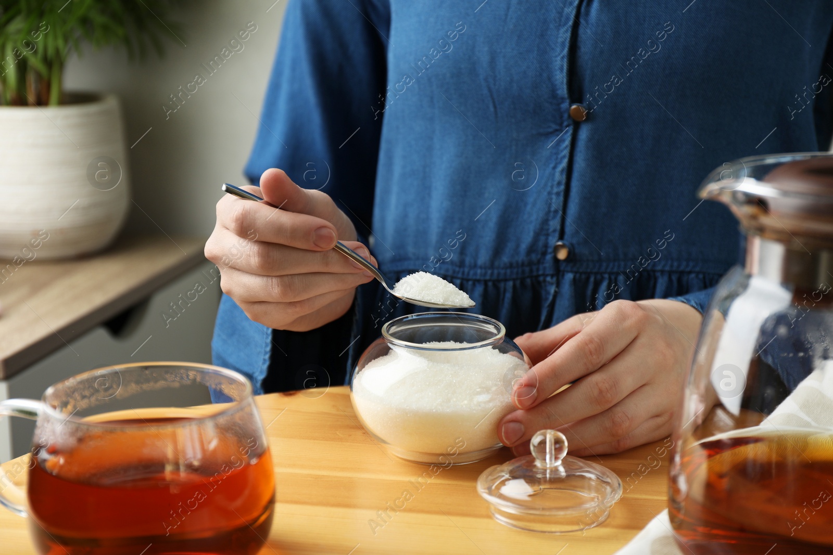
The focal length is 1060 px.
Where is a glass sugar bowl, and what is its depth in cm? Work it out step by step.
Location: (438, 387)
Endpoints: (358, 415), (523, 353)
Apparent span = sqrt((523 - 358)^2 + (415 - 353)^2) = 176 px
Actual span: about 8.8 cm
Distance from the camera = focal length * actual span / apparent span = 1060 * 8.8 / 176 = 53.0 cm
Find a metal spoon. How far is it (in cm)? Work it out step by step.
Location: (348, 253)
Endpoints: (223, 183), (458, 308)
Apparent span = sqrt((458 - 223)^2 + (308 - 183)^2) = 266 px
Actual span: about 14.8 cm
Distance from the camera = focal length * actual span / apparent span = 1060 * 14.8 / 266 = 59.0 cm
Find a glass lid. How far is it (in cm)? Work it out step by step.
Location: (549, 489)
Endpoints: (477, 486), (620, 491)
Apparent span = sqrt((620 - 477)^2 + (491 - 486)^2) = 143 px
Actual span: about 6.6 cm
Distance from the camera = focal length * actual span / apparent span = 1060 * 6.6 / 143 = 48.9 cm
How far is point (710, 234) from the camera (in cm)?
74.0
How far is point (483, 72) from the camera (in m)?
0.717
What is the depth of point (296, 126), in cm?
78.7
